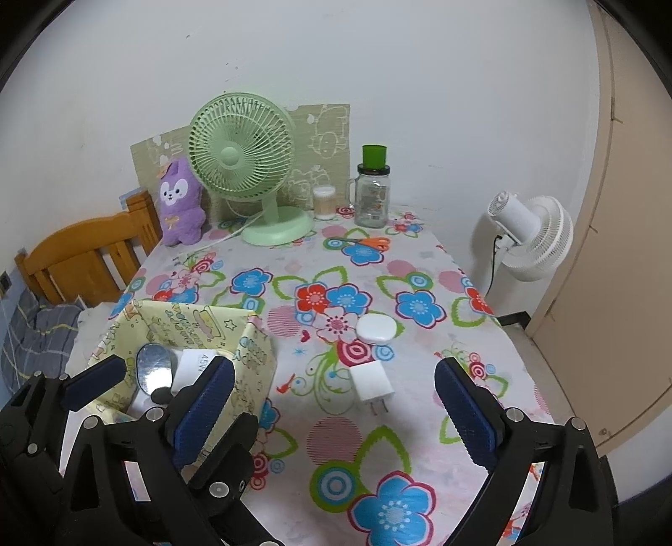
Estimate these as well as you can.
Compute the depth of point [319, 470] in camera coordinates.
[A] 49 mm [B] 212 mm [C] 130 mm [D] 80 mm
[B]

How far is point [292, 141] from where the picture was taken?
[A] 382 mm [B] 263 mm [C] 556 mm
[A]

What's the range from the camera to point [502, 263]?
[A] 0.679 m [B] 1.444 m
[A]

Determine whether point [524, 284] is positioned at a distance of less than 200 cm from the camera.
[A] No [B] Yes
[B]

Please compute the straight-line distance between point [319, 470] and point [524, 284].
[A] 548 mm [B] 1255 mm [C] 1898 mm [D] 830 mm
[B]

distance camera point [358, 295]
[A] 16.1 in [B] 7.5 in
[A]

